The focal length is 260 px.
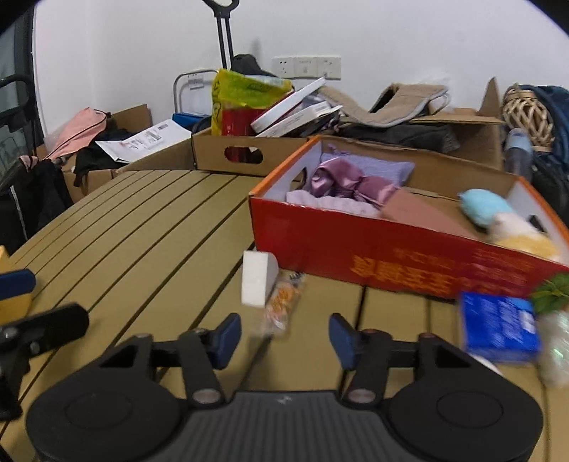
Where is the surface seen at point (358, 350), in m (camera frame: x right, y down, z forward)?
(0.026, 0.033, 0.089)

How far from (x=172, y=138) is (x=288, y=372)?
89.4 centimetres

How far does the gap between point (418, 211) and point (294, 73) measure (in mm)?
874

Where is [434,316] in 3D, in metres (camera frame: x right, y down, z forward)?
(0.123, 0.049, 0.190)

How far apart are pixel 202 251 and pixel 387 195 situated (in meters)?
0.204

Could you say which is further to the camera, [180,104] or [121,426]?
[180,104]

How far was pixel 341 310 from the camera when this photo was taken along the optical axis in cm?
20.3

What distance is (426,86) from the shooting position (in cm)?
47.3

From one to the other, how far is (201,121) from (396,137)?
477 mm

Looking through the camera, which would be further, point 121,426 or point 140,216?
point 140,216

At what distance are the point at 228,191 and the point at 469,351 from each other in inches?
14.49

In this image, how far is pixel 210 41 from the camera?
2.628ft

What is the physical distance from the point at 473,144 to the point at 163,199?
2.007 ft

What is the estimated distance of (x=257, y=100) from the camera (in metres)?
0.414

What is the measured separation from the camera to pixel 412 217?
205 millimetres

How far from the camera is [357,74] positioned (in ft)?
2.403

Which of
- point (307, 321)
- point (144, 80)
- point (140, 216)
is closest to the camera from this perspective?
point (307, 321)

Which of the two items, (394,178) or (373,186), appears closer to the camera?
(373,186)

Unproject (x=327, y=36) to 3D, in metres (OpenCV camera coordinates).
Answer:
(0.146, -0.770, 0.676)

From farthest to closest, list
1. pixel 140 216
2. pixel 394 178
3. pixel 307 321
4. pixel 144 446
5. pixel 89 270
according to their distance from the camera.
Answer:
pixel 140 216, pixel 394 178, pixel 89 270, pixel 307 321, pixel 144 446

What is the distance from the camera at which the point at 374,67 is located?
0.693m

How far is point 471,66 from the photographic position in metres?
0.533

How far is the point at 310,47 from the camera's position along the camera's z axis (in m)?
0.725
